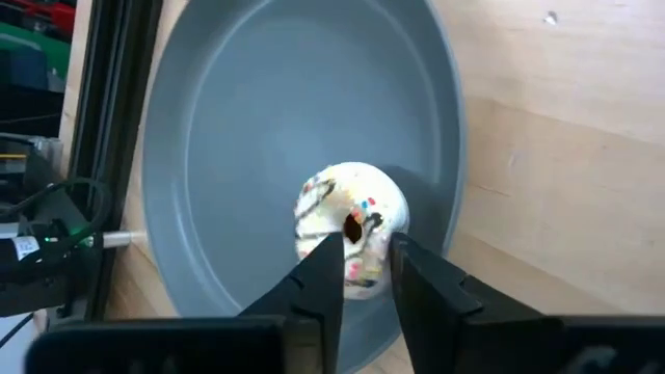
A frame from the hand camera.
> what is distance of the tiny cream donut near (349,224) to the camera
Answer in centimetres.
11.2 centimetres.
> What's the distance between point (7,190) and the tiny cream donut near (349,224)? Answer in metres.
0.436 metres.
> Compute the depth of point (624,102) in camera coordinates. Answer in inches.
3.5 inches.
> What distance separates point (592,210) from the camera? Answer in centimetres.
9.4 centimetres.
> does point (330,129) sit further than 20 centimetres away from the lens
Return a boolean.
False
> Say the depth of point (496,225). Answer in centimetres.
10.8 centimetres.
